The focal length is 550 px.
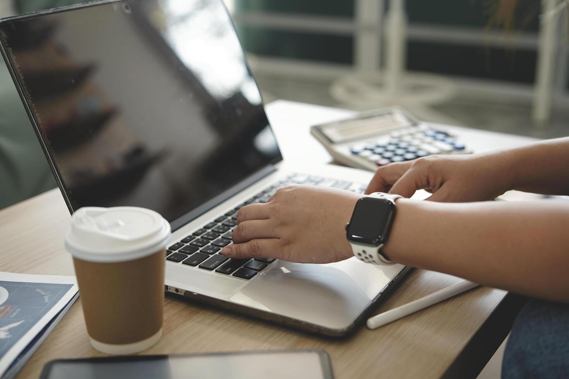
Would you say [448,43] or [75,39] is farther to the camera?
[448,43]

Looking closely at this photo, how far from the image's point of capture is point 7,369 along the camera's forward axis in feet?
1.55

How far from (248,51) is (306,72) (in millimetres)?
611

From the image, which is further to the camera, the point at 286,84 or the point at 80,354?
the point at 286,84

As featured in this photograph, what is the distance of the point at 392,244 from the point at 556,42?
2873mm

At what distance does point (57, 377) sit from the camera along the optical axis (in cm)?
46

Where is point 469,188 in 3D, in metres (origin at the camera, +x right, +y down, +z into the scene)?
(0.24, 0.00, 0.70)

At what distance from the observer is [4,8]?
4.30ft

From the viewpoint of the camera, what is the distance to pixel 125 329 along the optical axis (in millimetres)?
481

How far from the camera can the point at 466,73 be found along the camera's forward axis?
11.6ft

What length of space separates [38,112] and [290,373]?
40 centimetres

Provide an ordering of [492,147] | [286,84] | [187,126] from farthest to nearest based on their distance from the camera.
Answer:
[286,84]
[492,147]
[187,126]

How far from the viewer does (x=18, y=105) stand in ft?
3.66

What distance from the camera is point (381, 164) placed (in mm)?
912

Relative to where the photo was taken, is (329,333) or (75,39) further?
(75,39)

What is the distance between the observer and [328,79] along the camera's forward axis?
4055 mm

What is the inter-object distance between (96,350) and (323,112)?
89 centimetres

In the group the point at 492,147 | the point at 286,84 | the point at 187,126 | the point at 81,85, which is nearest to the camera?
the point at 81,85

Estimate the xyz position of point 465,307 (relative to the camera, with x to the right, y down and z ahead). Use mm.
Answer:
(186, 122, 563)

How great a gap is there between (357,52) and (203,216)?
3367mm

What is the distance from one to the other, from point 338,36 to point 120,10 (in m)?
3.42

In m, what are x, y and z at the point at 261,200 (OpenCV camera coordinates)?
(-0.03, 0.02, 0.80)

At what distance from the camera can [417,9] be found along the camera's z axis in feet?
11.7
